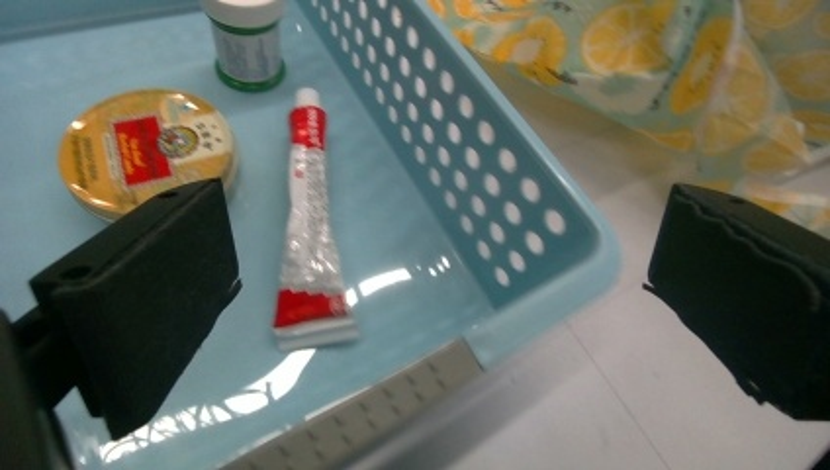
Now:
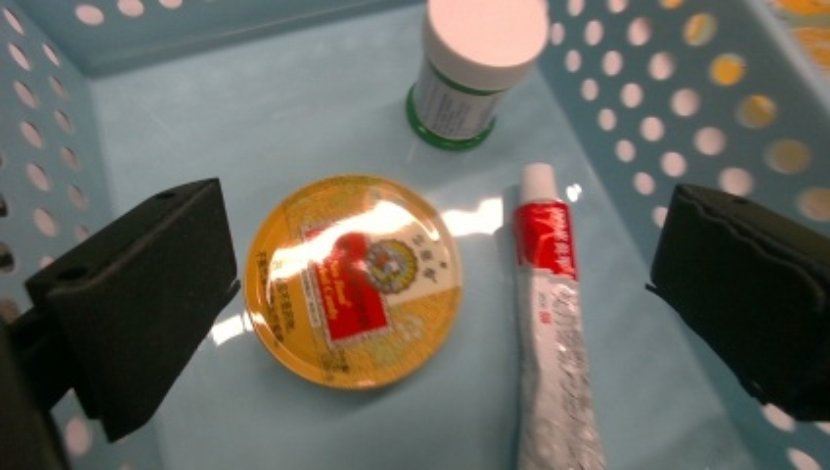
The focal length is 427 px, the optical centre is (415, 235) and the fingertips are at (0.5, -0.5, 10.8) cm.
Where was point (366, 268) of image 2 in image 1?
[158, 143]
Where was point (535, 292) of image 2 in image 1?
[292, 159]
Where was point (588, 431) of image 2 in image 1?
[323, 237]
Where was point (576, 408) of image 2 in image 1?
[317, 225]
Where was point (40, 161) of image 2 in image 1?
out of view
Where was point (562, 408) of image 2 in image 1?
[307, 226]
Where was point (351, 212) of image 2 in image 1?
[150, 111]
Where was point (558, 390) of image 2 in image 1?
[305, 216]
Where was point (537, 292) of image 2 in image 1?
[294, 159]
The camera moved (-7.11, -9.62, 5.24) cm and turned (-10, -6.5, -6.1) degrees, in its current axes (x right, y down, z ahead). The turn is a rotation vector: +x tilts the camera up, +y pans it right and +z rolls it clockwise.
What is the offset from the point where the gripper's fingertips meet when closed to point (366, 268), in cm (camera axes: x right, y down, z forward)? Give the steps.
In image 1: (158, 143)
Lens distortion: small
With the camera's turn undone = (158, 143) rotated by (10, 6.5, 6.1) degrees = (222, 44)
Shift in y = 44 - 268 = -224 px
Pixels from centre = 44 - 235 = -191 px
Depth = (focal length * move down - pixels from centre * move ahead) / shift = (427 * (-9.62) - (-191) * 5.24) / (-224) = (-4107.74 - (-1000.84)) / (-224) = -3106.9 / (-224) = 13.9 cm
Right of the camera = (x - centre x) * depth / focal length = (366 - 415) * 13.9 / 427 = -1.6 cm
Down from the camera = (y - centre y) * depth / focal length = (268 - 235) * 13.9 / 427 = 1.1 cm
Offset = (right, down, depth) - fingertips = (-1.6, 1.1, 13.9) - (0.5, -0.5, 10.8) = (-2.1, 1.6, 3.1) cm
Would closing now pinch that exact spot? no
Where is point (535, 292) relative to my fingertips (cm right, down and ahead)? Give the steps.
In image 1: (292, 159)
Lens distortion: small
With the camera's turn undone = (292, 159) rotated by (10, 6.5, 6.1) degrees = (351, 71)
Shift in y = 71 - 292 = -221 px
Pixels from centre = 71 - 235 = -164 px
Depth = (focal length * move down - pixels from centre * move ahead) / shift = (427 * (-9.62) - (-164) * 5.24) / (-221) = (-4107.74 - (-859.36)) / (-221) = -3248.38 / (-221) = 14.7 cm
Right of the camera = (x - centre x) * depth / focal length = (535 - 415) * 14.7 / 427 = 4.1 cm
Down from the camera = (y - centre y) * depth / focal length = (292 - 235) * 14.7 / 427 = 2.0 cm
Offset = (right, down, depth) - fingertips = (4.1, 2.0, 14.7) - (0.5, -0.5, 10.8) = (3.6, 2.5, 3.9) cm
Would closing now pinch that exact spot? no
